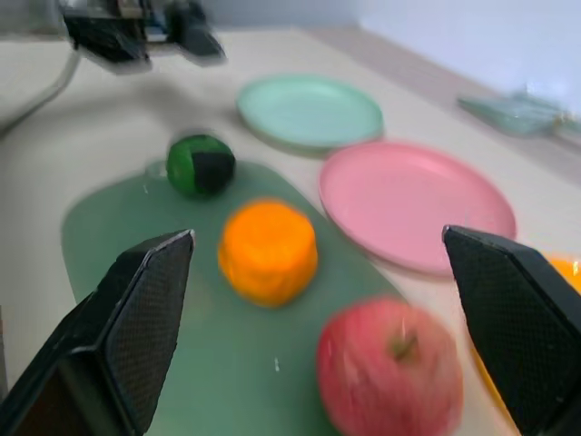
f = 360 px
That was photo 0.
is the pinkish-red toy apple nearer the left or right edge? right
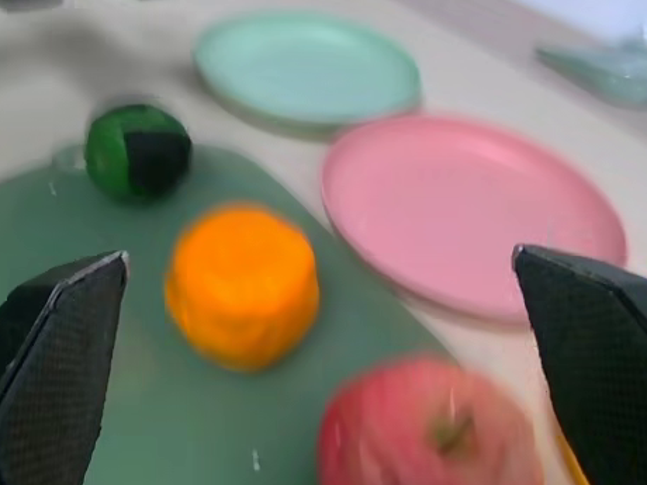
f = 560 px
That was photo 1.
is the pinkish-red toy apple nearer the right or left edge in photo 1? right
